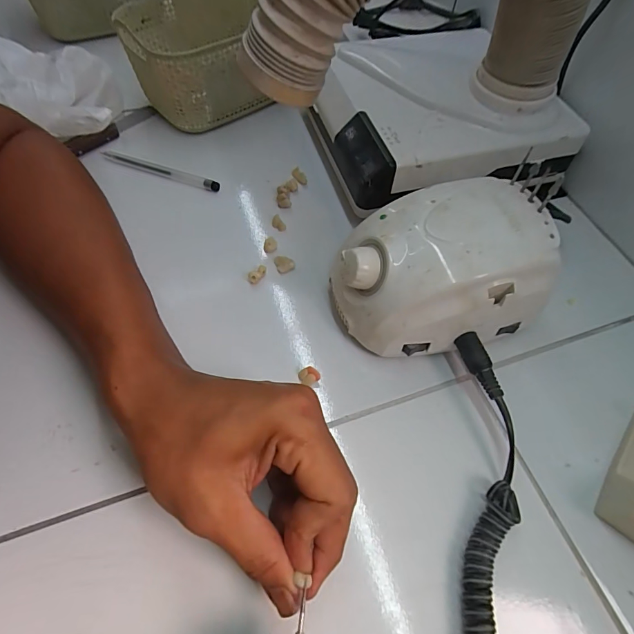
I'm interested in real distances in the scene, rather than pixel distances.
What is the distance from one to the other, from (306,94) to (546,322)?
253mm

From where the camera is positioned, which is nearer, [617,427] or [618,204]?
[617,427]

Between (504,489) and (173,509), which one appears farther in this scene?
(504,489)

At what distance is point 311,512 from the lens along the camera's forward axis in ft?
0.602

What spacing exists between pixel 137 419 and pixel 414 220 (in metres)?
0.203

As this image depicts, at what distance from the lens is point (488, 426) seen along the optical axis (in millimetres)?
265

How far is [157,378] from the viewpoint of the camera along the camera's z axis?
0.209 m

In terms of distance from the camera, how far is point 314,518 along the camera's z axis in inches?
7.21

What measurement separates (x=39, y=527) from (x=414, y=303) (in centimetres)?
26.1

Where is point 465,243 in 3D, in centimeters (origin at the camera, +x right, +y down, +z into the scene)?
(9.2, -4.6, 24.0)

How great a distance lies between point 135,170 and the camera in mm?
390

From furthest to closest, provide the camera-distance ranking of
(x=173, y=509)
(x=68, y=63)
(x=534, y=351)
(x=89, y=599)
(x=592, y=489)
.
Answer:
(x=68, y=63) > (x=534, y=351) > (x=592, y=489) > (x=89, y=599) > (x=173, y=509)

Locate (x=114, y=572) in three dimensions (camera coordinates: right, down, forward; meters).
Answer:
(-0.113, 0.142, 0.214)

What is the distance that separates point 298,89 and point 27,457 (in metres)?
0.304

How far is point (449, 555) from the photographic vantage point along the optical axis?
22.5 centimetres

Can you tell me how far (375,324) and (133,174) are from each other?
0.302m

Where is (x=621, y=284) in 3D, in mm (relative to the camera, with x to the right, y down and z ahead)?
(258, -27, 327)

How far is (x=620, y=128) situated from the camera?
361 millimetres

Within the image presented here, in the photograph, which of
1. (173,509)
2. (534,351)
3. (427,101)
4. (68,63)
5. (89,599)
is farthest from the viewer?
(68,63)

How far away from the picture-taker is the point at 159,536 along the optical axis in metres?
0.222

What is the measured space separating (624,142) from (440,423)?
33.3 cm

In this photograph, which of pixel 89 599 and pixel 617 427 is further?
pixel 617 427

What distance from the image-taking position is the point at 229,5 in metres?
0.483
